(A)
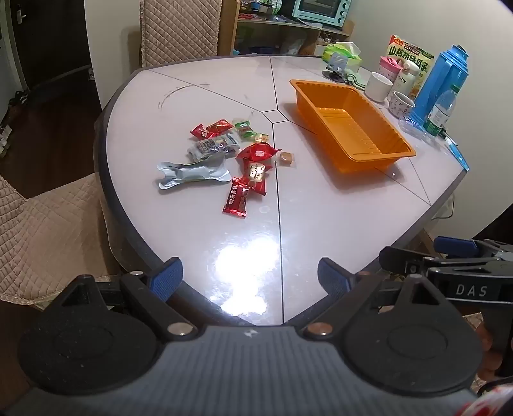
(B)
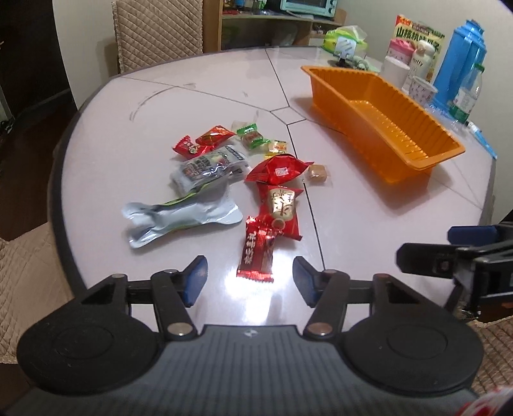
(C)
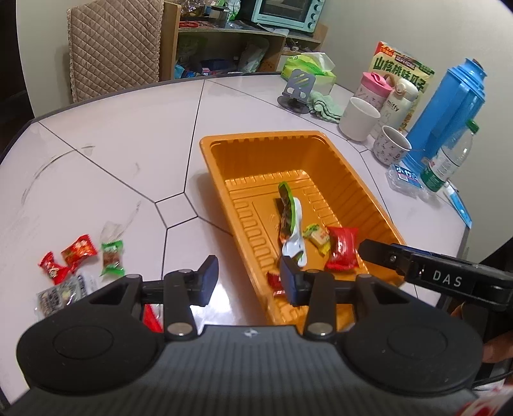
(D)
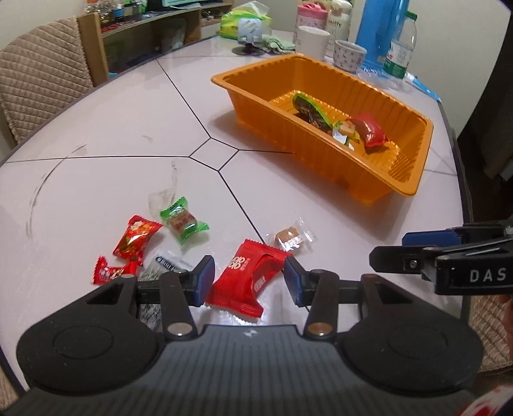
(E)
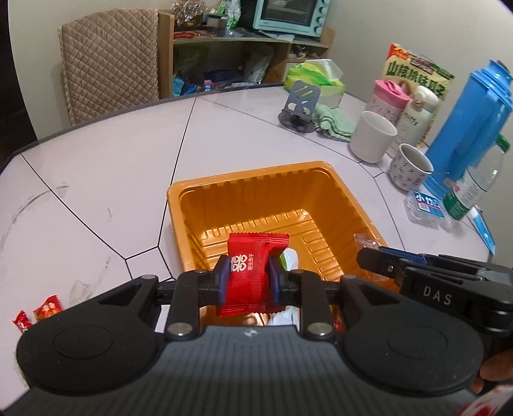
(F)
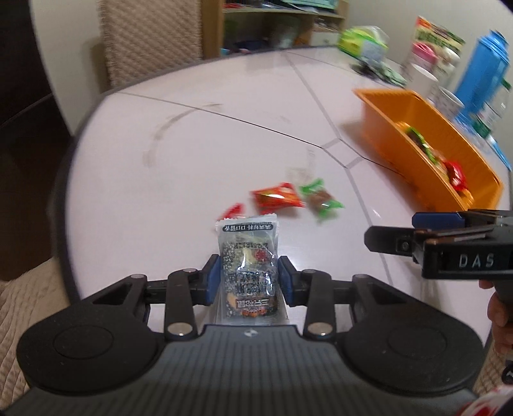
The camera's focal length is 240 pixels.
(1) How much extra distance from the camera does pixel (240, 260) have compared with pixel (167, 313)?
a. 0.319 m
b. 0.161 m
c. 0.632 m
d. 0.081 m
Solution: d
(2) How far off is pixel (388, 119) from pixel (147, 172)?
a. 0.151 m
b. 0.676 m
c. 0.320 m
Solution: c
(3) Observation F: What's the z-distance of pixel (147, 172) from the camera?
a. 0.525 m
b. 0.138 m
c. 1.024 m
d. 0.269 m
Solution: d
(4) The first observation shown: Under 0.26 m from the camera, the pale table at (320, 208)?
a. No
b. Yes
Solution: a
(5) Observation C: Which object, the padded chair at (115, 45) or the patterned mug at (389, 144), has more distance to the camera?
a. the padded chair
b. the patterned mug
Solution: a
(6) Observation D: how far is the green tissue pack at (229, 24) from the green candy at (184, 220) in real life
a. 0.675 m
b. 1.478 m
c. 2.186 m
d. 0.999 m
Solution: a
